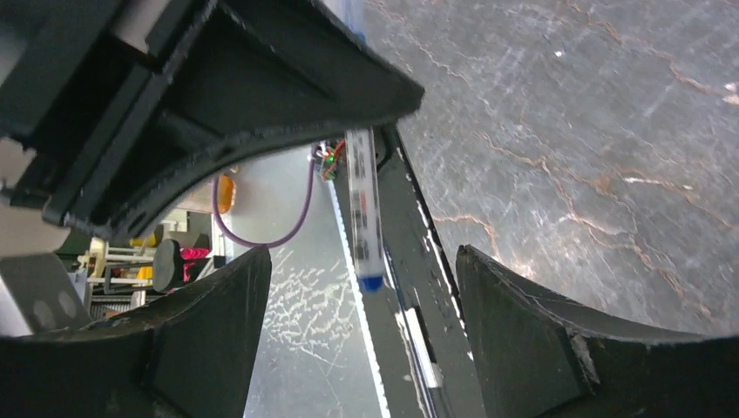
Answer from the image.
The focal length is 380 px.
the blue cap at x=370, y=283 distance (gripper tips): 0.5 inches.
